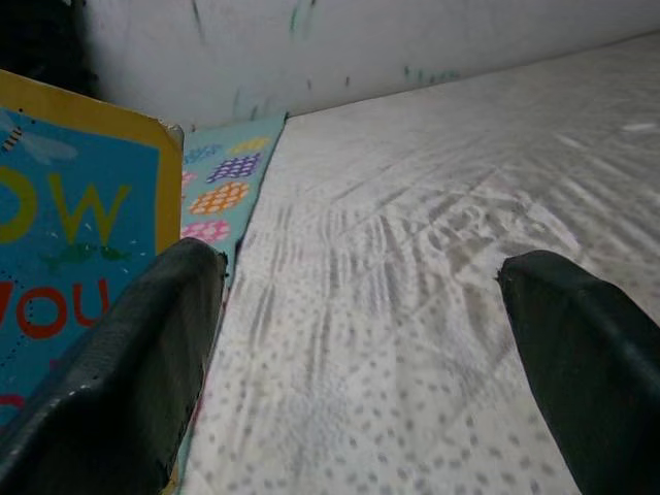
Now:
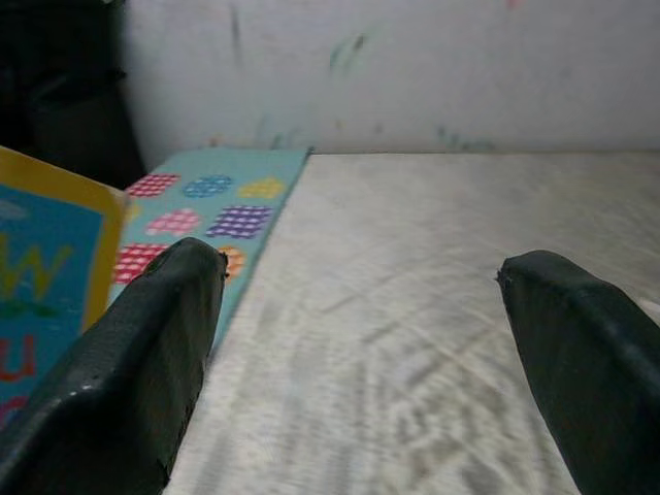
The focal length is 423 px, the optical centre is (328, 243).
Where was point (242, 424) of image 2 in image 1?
[281, 278]
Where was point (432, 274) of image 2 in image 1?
[428, 156]
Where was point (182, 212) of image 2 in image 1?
hidden
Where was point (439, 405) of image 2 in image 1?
[463, 224]
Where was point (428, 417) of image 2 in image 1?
[455, 232]
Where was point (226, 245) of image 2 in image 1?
[227, 184]
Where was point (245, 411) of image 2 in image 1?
[281, 271]
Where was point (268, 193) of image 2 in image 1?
[256, 146]
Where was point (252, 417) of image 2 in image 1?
[288, 272]
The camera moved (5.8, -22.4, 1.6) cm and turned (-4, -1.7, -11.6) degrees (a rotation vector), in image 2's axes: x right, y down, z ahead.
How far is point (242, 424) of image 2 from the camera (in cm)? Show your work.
In image 1: (281, 278)
Lens distortion: small
Without the rotation = (281, 278) rotated by (4, 1.7, 11.6) degrees = (291, 240)
Shift in y = 240 − 424 = -184 px
Pixels from centre = 240 − 243 = -3 px
Depth = (focal length × move down − pixels from centre × move ahead) / shift = (423 × (-22.4) − (-3) × 1.6) / (-184) = (-9475.2 − (-4.8)) / (-184) = -9470.4 / (-184) = 51.5 cm
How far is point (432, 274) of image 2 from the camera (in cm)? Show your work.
In image 1: (428, 156)
Lens distortion: small
Without the rotation = (428, 156) rotated by (4, 1.7, 11.6) degrees = (462, 148)
Shift in y = 148 − 274 = -126 px
Pixels from centre = 148 − 243 = -95 px
Depth = (focal length × move down − pixels from centre × move ahead) / shift = (423 × (-22.4) − (-95) × 1.6) / (-126) = (-9475.2 − (-152)) / (-126) = -9323.2 / (-126) = 74.0 cm
